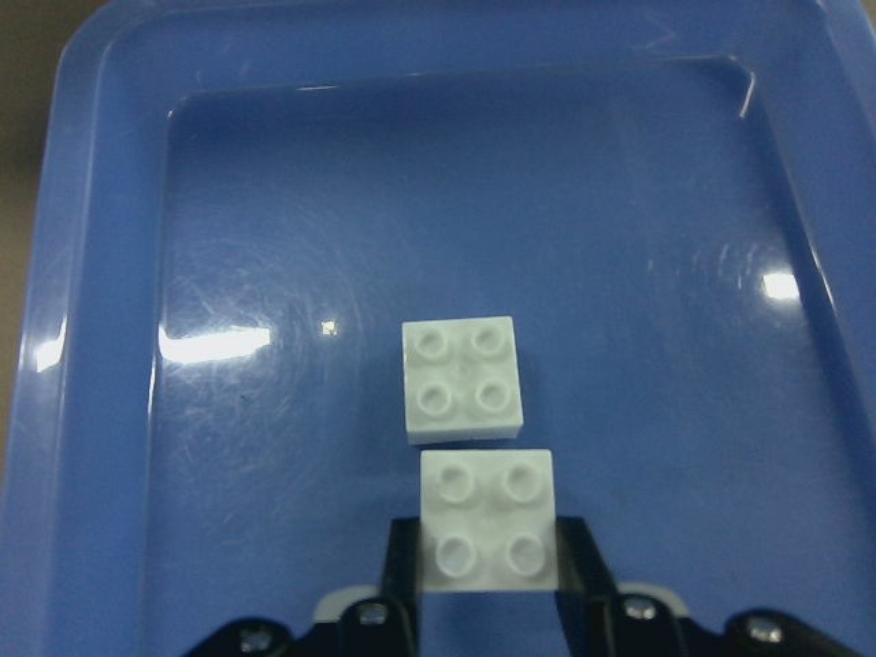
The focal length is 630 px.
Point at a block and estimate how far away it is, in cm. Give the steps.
Position in the image: (487, 516)
Edges: (487, 451), (489, 591)
Size in the image = √((489 - 487)² + (591 - 451)²) = 140 px
Actual size ≈ 3.2 cm
Distance from the camera = focal length · actual size / size in the image = 630 · 3.2 / 140 = 14.4 cm
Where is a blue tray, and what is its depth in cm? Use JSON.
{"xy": [281, 181], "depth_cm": 22.3}
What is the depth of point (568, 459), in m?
0.19
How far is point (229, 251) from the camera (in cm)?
21.3
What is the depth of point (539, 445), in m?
0.19
